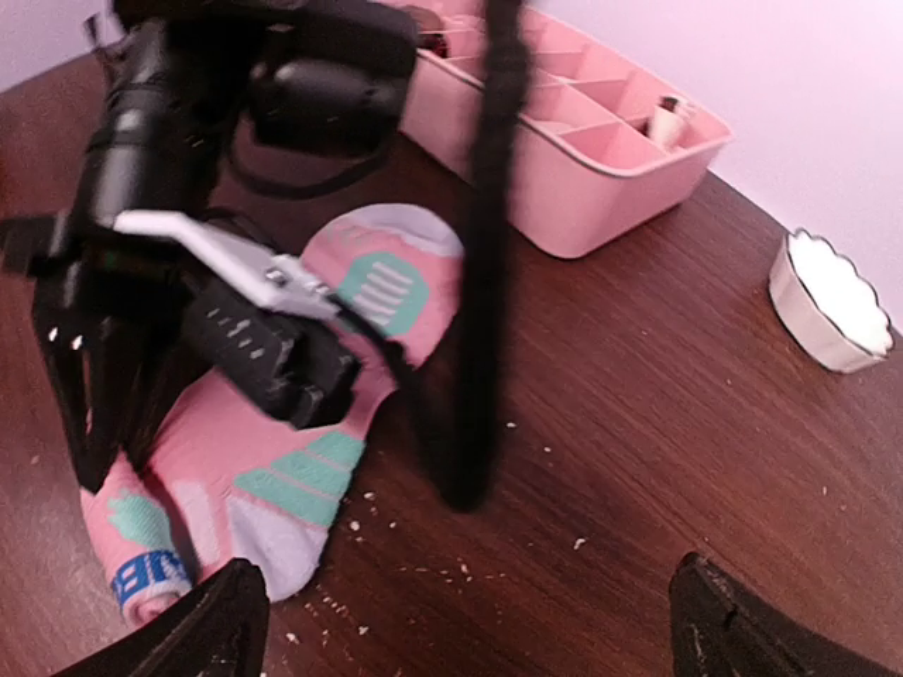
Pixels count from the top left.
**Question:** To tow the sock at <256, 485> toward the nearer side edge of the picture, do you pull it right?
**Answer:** No.

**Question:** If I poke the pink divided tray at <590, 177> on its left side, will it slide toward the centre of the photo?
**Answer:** No.

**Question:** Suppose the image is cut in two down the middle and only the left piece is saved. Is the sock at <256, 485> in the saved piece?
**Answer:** Yes.

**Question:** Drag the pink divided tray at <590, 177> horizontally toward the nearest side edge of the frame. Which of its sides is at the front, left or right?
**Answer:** Right.

